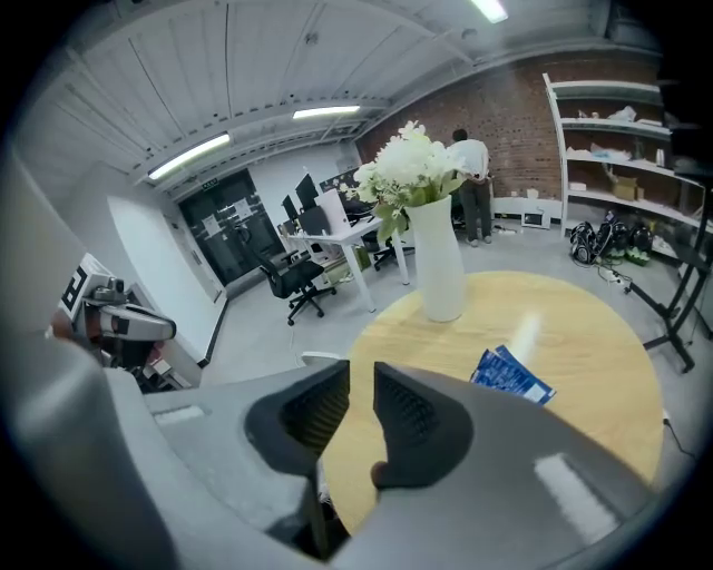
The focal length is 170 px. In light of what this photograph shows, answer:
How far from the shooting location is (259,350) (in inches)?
60.37

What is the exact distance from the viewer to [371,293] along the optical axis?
1.784 m

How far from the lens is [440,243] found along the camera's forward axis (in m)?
0.247

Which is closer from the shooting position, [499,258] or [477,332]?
[477,332]

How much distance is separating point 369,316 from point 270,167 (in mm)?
4289

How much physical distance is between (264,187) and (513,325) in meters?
4.779

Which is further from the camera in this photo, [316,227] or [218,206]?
[218,206]

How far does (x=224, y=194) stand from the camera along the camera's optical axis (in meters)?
3.091

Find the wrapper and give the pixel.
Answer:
[511, 376]

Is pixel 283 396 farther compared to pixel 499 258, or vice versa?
pixel 499 258

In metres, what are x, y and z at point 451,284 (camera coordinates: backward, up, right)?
(-0.272, -0.012, 0.159)

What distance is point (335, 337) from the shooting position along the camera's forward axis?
54.24 inches

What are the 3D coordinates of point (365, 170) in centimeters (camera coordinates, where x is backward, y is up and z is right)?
(-25.1, 17.8, 0.9)

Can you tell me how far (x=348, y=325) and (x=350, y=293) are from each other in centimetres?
52.4

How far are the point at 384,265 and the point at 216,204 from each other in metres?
4.152

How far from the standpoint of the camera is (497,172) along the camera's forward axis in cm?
205.5

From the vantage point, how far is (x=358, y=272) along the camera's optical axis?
4.366ft

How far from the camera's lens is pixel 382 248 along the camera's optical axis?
2790 mm
